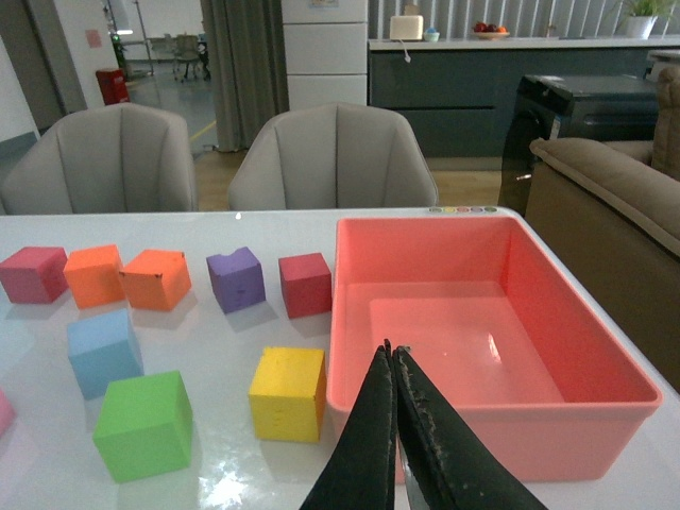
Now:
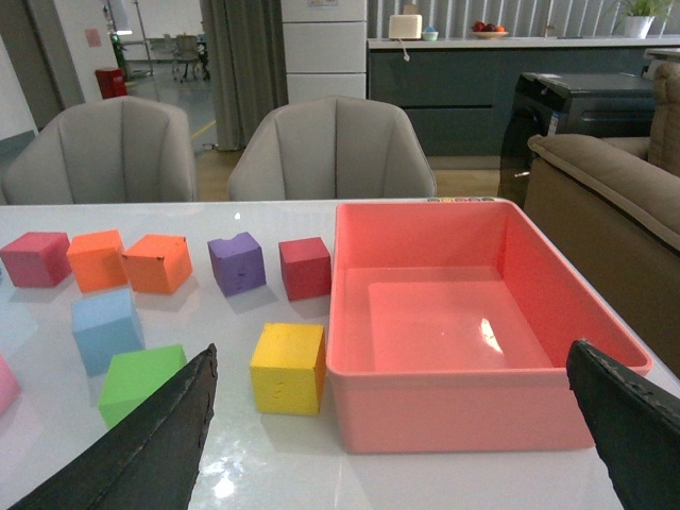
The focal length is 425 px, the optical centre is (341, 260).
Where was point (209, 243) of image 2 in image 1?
[208, 259]
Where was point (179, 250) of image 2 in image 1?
[177, 266]
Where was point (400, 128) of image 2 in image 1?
[401, 135]
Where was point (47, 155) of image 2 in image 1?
[45, 163]
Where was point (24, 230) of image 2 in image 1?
[22, 244]
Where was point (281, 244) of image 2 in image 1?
[280, 261]
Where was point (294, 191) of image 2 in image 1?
[295, 199]
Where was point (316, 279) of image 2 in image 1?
[316, 296]
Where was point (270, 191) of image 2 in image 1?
[270, 200]
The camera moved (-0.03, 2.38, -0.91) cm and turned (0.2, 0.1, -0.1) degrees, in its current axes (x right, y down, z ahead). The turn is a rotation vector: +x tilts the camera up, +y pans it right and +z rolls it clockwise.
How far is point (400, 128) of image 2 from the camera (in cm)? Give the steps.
Match in image 1: (401, 135)
Lens distortion: small
Corrected for the turn = (401, 135) rotated by (-0.2, -0.1, 0.1) degrees = (400, 137)
Parallax in y = 137 − 128 = 9 px, too small to triangulate
Estimated depth ≈ 99.7 cm
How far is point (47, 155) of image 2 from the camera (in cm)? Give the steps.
Match in image 1: (45, 163)
Lens distortion: small
Corrected for the turn = (45, 163) rotated by (-0.2, -0.1, 0.1) degrees = (44, 164)
Parallax in y = 164 − 155 = 9 px, too small to triangulate
Estimated depth ≈ 100.2 cm
